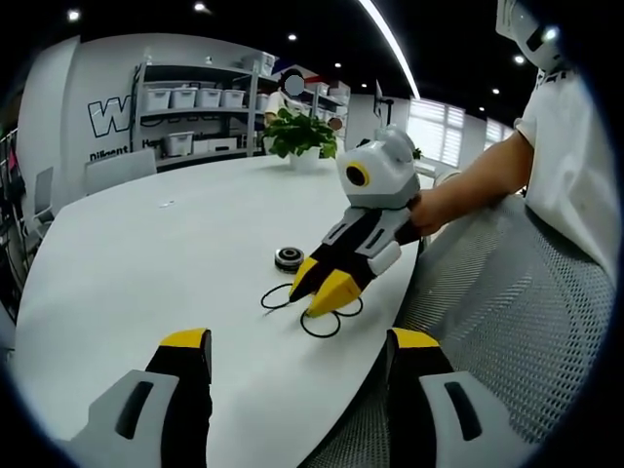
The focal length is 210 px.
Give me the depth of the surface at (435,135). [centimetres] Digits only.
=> 428.9
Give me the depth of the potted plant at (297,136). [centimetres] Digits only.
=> 85.4
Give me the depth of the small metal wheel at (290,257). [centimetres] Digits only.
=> 28.5
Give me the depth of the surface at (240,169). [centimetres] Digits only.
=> 91.7
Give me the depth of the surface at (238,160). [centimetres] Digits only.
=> 119.7
